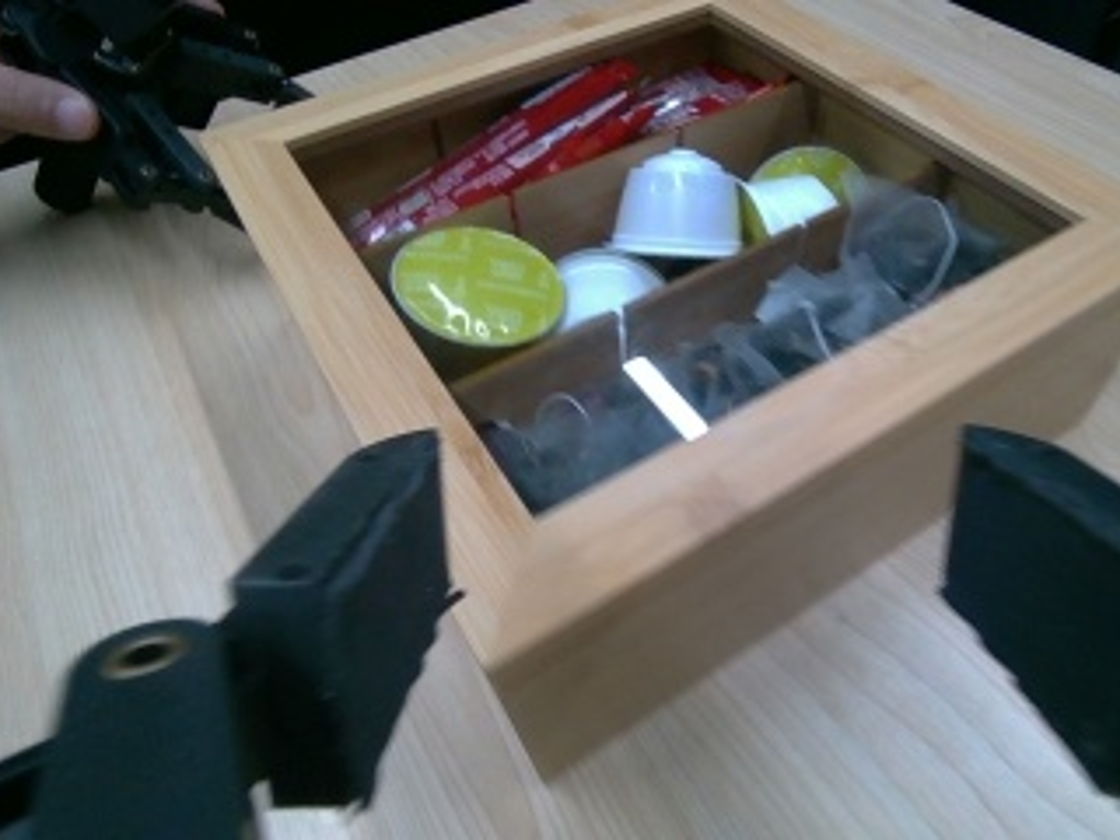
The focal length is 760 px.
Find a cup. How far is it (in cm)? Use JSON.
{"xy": [677, 208], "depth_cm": 25.5}
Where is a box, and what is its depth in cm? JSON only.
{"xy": [631, 586], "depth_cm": 15.6}
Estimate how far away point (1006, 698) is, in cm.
21.9
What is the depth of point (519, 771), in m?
0.211
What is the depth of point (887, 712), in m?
0.218
